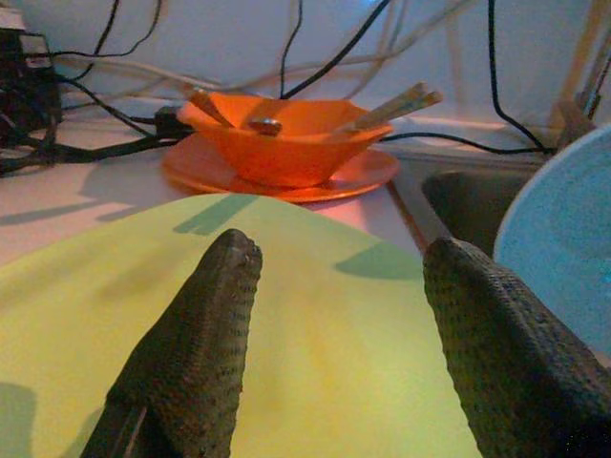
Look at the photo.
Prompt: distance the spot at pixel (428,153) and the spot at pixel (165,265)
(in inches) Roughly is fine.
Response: Estimated: 16in.

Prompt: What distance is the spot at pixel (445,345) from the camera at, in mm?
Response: Around 88mm.

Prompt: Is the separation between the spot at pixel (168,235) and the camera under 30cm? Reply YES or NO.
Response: YES

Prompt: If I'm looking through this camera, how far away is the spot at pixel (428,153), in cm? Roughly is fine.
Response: It's about 50cm away.

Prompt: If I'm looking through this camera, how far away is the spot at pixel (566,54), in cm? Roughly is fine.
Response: 49cm or so.

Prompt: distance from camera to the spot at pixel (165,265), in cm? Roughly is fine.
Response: Around 21cm.

